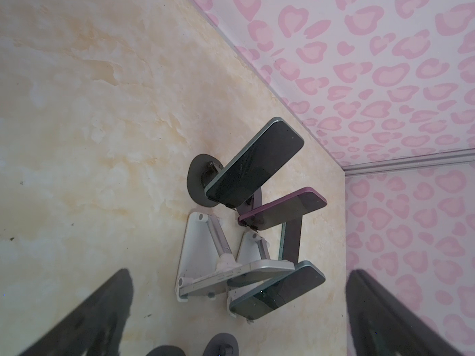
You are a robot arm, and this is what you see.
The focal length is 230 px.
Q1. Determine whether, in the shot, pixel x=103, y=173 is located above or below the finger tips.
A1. above

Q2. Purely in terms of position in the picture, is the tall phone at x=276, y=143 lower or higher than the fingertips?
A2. higher

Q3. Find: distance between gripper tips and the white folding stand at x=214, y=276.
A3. 19.5 cm

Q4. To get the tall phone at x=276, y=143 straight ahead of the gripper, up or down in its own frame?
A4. down

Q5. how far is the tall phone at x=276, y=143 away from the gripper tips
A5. 21.8 cm

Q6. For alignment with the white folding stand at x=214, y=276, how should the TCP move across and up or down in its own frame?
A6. 2.6 cm to the left / 15.3 cm down

